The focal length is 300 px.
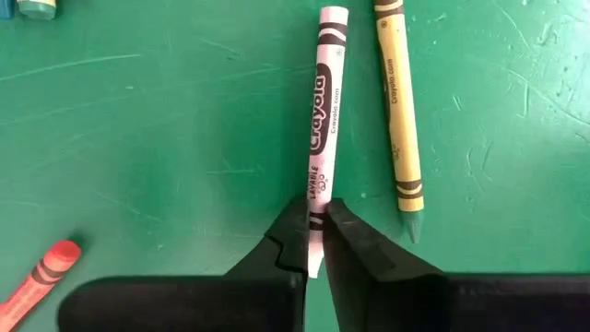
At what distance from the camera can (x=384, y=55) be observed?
0.085 metres

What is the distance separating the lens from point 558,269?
108 mm

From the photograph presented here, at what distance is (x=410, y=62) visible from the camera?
87 millimetres

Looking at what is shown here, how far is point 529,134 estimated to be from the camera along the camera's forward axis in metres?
0.096

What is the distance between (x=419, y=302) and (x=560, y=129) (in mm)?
92

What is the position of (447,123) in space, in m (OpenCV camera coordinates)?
(0.048, -0.013, 0.092)

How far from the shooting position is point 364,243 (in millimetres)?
72

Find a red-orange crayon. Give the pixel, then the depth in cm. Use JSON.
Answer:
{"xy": [41, 271], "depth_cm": 8.6}

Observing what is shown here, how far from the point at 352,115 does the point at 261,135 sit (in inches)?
1.09

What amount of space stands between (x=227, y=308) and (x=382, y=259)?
4.1cm

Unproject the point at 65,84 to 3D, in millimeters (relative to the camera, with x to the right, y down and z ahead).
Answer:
(-60, -21, 79)

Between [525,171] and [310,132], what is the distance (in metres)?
0.074

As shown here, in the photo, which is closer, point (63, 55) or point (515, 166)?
point (63, 55)

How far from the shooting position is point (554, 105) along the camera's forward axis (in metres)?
0.095

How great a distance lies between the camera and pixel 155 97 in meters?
0.082

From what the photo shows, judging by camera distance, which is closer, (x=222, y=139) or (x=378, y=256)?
(x=378, y=256)

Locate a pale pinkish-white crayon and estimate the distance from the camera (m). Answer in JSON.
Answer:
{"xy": [324, 110], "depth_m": 0.083}

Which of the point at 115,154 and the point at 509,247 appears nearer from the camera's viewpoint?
the point at 115,154

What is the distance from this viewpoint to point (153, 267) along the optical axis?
0.092 metres

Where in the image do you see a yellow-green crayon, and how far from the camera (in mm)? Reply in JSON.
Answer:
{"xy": [397, 101], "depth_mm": 87}
